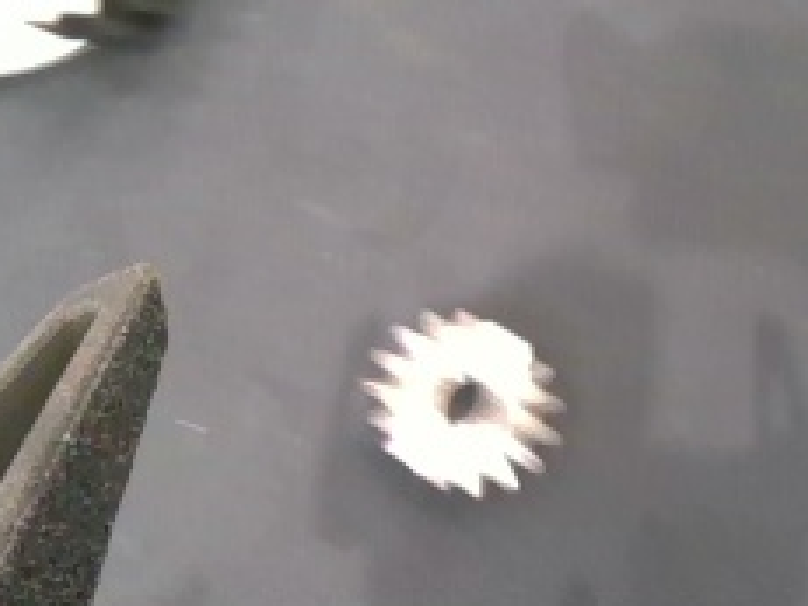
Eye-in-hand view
Operator: What would you say the width of the smaller gear @ <463, 397> is?
(A) 0.103 meters
(B) 0.069 meters
(C) 0.046 meters
(D) 0.030 meters
Robot: C
Operator: What distance separates the smaller gear @ <463, 397> from the camera?
(A) 0.501 meters
(B) 0.283 meters
(C) 0.090 meters
(D) 0.160 meters
Robot: B
